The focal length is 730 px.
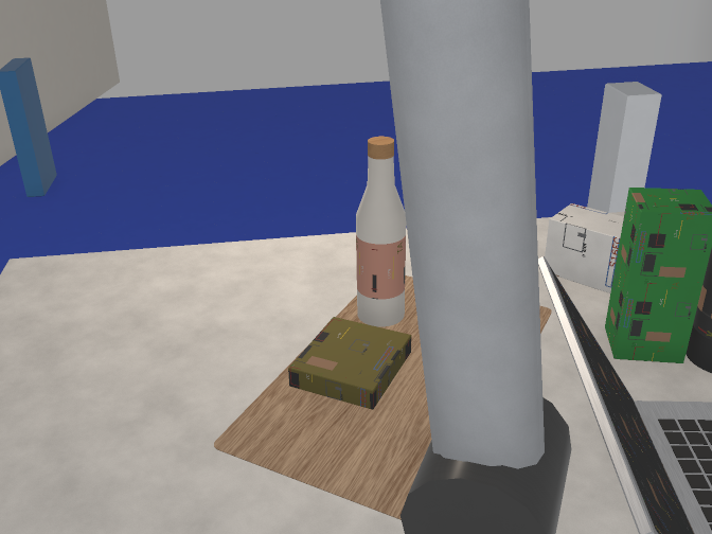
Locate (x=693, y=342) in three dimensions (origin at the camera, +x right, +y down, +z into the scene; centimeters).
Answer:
(37.8, 8.5, 83.7)

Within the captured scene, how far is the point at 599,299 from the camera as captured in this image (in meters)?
0.966

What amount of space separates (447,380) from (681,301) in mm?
494

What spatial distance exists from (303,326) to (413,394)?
0.615 ft

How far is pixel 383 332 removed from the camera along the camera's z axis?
0.857 meters

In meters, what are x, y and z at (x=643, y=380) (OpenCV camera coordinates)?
(0.315, 0.125, 0.815)

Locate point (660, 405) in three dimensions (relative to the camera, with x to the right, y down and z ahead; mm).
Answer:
(311, 141, 760)

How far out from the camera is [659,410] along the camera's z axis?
75.2cm

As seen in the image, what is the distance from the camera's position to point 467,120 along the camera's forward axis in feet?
1.112

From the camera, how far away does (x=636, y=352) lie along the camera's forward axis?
0.841 meters

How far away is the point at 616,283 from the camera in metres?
0.858

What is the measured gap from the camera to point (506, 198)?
0.360 meters

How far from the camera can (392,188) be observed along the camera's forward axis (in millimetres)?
848

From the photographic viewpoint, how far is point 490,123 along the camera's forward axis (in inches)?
13.43
